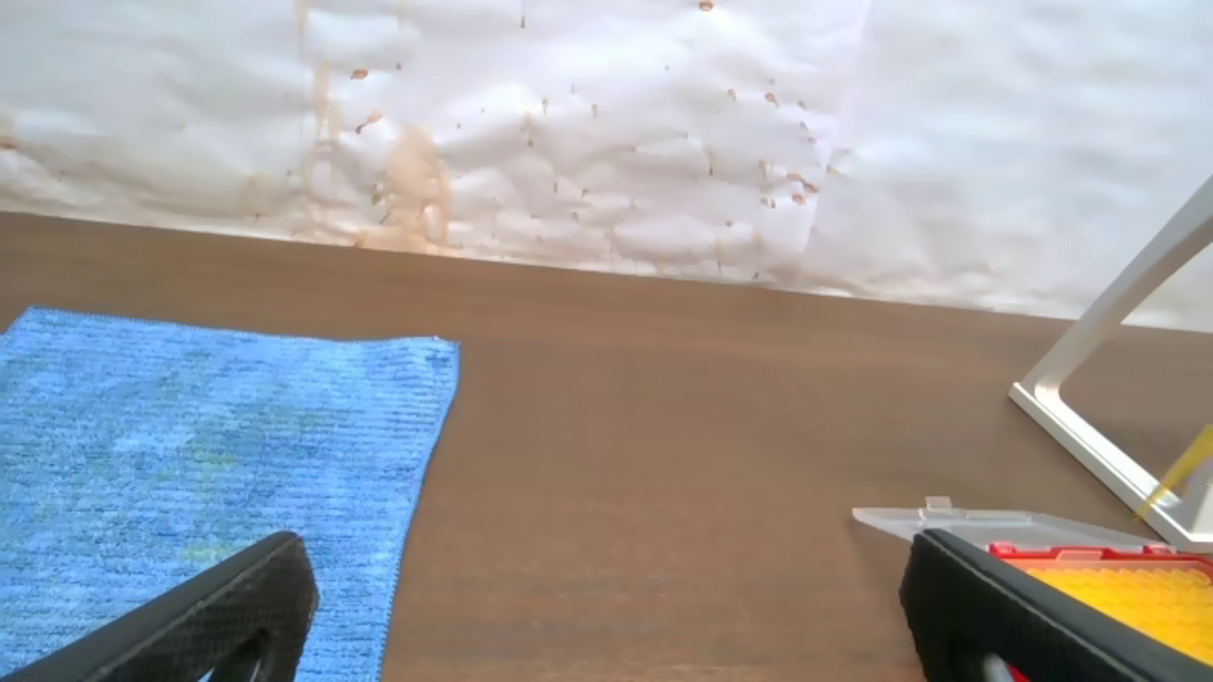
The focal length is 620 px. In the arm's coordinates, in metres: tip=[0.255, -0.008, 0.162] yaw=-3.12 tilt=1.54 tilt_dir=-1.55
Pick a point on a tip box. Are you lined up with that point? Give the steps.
Tip box: at (1119, 580)
Spot straight below the gripper: below the picture
Gap right in the picture ≈ 0.238 m
Gap up in the picture ≈ 0.130 m
Picture right, in the arm's axes = (cos(yaw), sin(yaw)) = (cos(-3.12), sin(-3.12)) = (-1.000, -0.022)
Picture up, in the arm's axes = (-sin(yaw), cos(yaw)) = (0.022, -1.000)
Move = gap right × picture right + gap up × picture up = 0.238 × (-1.000, -0.022) + 0.130 × (0.022, -1.000) = (-0.235, -0.135) m
Target = tip + move = (0.255, -0.008) + (-0.235, -0.135) = (0.020, -0.143) m
Distance to move = √((-0.235)² + (-0.135)²) = 0.271 m
Lined up (within 0.02 m)? 0.271 ≥ 0.02, so no
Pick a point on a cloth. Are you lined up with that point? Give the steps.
Cloth: at (190, 472)
Spot straight below the gripper: below the picture
Gap right in the picture ≈ -0.201 m
Gap up in the picture ≈ 0.164 m
Picture right, in the arm's axes = (cos(yaw), sin(yaw)) = (cos(-3.12), sin(-3.12)) = (-1.000, -0.022)
Picture up, in the arm's axes = (-sin(yaw), cos(yaw)) = (0.022, -1.000)
Move = gap right × picture right + gap up × picture up = -0.201 × (-1.000, -0.022) + 0.164 × (0.022, -1.000) = (0.205, -0.160) m
Target = tip + move = (0.255, -0.008) + (0.205, -0.160) = (0.460, -0.168) m
Distance to move = √(0.205² + (-0.160)²) = 0.260 m
Lined up (within 0.02 m)? 0.260 ≥ 0.02, so no
